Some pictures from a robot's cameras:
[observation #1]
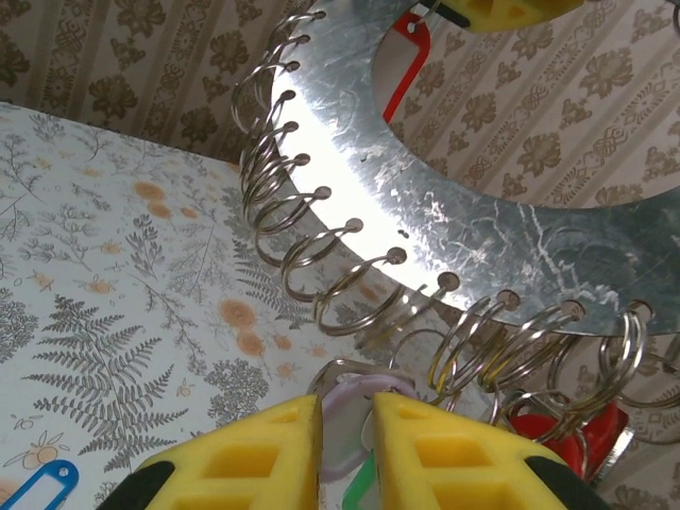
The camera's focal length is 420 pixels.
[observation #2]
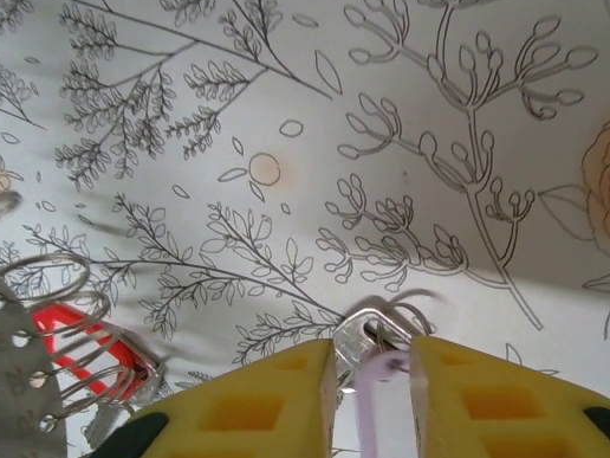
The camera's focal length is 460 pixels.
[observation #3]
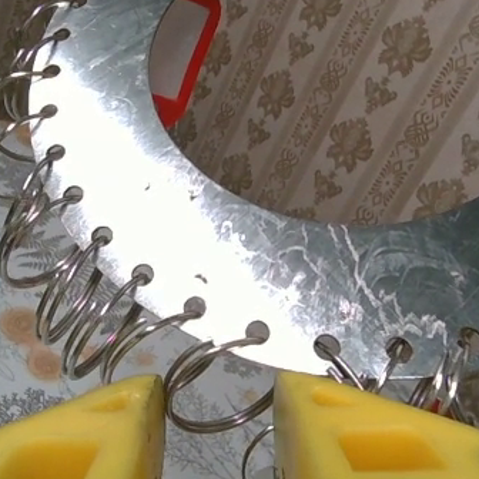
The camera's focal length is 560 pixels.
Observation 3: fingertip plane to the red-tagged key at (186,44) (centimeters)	8.7
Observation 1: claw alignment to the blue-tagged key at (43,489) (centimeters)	left: 17.3; down: 15.1
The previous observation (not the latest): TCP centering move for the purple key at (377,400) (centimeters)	right: 0.2; down: 4.1
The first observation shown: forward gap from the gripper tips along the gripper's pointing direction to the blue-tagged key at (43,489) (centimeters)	8.9
